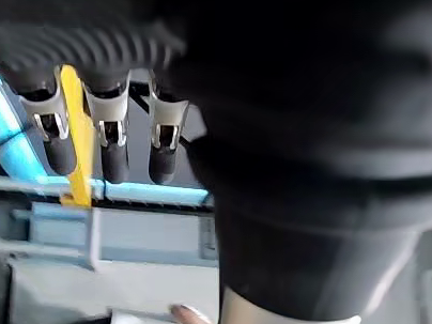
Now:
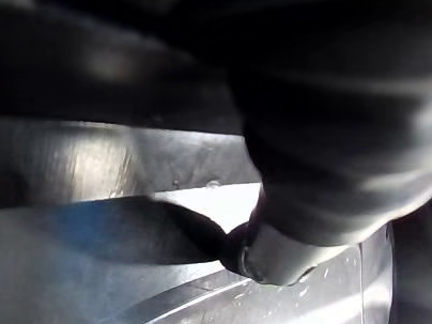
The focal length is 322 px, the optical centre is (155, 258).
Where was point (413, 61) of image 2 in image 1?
on the gripper
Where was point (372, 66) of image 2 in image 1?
on the gripper
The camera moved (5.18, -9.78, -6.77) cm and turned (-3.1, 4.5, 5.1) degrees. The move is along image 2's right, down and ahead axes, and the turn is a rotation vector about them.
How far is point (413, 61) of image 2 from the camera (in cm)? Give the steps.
In image 1: it moves with the camera, so can't triangulate
Estimated depth: about 4.6 cm
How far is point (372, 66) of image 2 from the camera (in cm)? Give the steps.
In image 1: it moves with the camera, so can't triangulate
Estimated depth: about 4.9 cm
